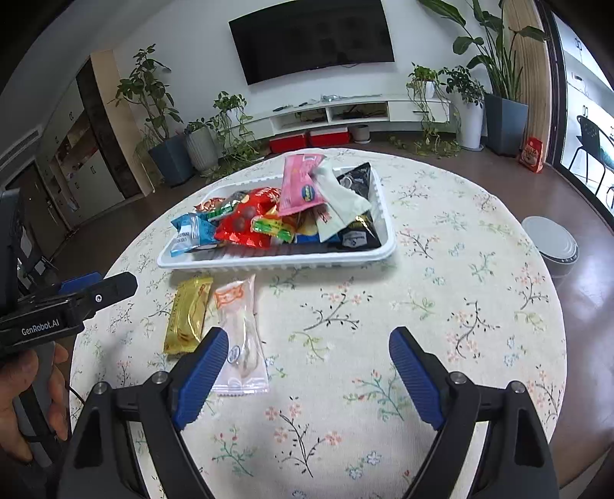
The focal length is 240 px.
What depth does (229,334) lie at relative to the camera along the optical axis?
18.3 cm

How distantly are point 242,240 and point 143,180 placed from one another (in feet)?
9.927

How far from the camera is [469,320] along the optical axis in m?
0.155

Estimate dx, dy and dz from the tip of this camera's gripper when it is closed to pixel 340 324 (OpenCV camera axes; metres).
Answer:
(0.025, 0.010, 0.055)

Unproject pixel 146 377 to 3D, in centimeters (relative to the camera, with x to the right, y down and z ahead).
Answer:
(-16.4, 11.2, 17.7)

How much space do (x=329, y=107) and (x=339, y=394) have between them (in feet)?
6.751

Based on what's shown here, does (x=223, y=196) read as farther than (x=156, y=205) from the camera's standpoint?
No

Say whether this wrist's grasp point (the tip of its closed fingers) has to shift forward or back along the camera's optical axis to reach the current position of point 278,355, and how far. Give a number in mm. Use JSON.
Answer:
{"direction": "forward", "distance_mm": 47}

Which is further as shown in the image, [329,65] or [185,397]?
[329,65]

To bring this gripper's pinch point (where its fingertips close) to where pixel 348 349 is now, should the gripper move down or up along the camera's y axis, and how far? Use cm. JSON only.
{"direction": "down", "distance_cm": 2.6}

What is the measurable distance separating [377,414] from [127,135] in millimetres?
3295

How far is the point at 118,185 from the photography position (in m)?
2.296

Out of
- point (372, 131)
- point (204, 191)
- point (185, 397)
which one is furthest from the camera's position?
point (372, 131)

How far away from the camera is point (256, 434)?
0.132m

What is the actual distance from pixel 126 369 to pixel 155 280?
14.0 cm

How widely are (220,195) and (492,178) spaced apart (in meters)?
1.670

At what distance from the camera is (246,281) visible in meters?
0.214

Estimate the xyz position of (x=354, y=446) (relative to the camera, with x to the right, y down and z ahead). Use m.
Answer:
(0.030, 0.114, 0.115)

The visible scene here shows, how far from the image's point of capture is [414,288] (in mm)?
191

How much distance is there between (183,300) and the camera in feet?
0.702

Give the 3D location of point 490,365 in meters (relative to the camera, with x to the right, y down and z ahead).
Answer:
(0.135, 0.073, 0.124)

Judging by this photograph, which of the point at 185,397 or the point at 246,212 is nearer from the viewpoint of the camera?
the point at 185,397

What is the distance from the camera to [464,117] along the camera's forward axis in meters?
1.299

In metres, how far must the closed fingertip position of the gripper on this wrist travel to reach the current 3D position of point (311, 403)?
0.060

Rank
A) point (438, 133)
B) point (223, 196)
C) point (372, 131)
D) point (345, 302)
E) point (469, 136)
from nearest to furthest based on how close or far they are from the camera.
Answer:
point (345, 302), point (223, 196), point (469, 136), point (438, 133), point (372, 131)

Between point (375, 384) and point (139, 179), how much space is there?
126.29 inches

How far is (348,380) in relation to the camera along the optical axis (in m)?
0.150
